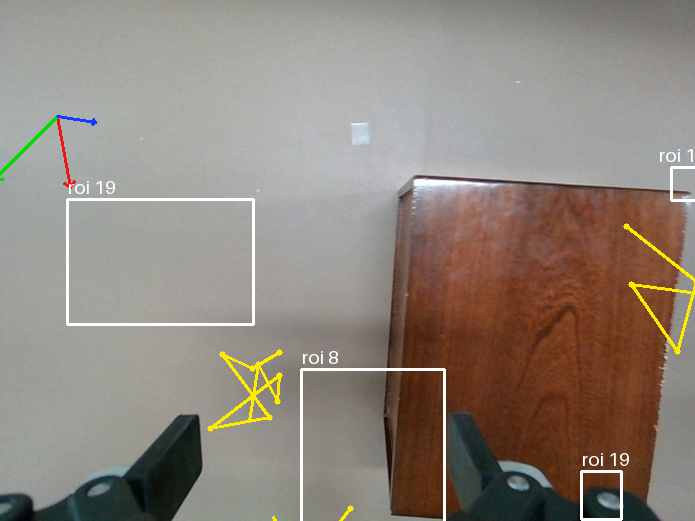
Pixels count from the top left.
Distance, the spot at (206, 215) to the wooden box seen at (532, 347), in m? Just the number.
0.459
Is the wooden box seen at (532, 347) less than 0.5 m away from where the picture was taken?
yes
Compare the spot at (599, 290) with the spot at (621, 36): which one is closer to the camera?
spot at (599, 290)
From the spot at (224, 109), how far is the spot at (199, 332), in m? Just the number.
0.326
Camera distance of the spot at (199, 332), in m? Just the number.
0.626
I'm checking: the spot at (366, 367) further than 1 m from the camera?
no
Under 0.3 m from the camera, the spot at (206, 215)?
no
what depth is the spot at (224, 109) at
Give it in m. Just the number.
0.589
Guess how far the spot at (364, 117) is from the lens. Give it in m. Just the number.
0.585
